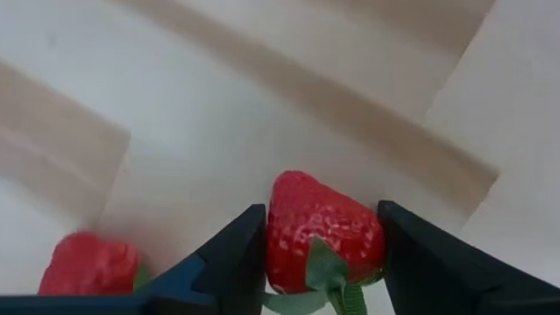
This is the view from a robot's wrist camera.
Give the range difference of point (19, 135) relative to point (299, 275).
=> around 3.8 cm
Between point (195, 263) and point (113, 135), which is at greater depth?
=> point (113, 135)
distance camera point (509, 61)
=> around 9.2 cm
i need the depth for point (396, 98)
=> around 10.0 cm
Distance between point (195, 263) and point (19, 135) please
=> around 9.4 cm
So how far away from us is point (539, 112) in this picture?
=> around 9.4 cm
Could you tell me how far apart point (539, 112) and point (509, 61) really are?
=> around 1.5 cm
